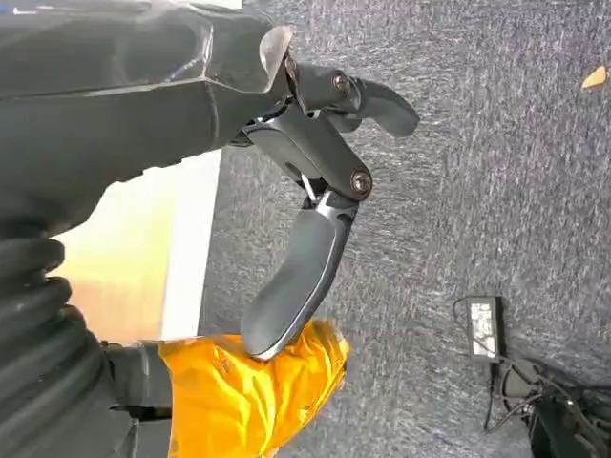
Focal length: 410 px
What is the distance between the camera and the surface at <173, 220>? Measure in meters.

1.411

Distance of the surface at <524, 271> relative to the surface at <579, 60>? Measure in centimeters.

33.6

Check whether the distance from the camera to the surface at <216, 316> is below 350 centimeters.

Yes.

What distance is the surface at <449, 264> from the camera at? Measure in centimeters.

73.5

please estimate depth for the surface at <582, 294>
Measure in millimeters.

560

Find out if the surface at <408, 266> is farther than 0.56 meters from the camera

Yes.

